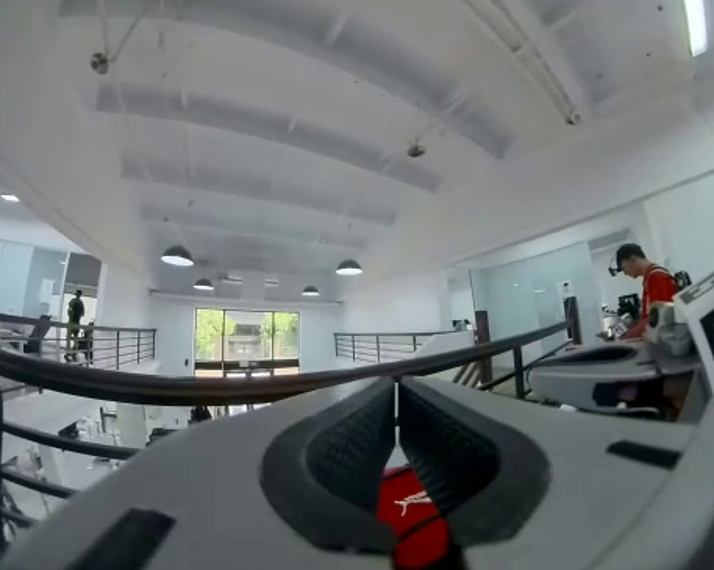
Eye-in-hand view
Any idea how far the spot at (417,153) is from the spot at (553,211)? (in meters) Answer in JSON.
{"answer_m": 1.98}
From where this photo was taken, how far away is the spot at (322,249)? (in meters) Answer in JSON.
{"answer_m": 6.55}
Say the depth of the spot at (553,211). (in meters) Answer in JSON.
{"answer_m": 2.34}
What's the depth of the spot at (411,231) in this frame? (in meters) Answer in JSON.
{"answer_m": 4.83}
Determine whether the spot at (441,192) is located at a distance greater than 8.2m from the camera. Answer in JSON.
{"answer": false}
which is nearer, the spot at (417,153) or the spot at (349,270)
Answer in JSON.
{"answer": "spot at (417,153)"}
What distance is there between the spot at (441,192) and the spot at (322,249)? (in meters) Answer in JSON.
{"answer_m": 3.64}
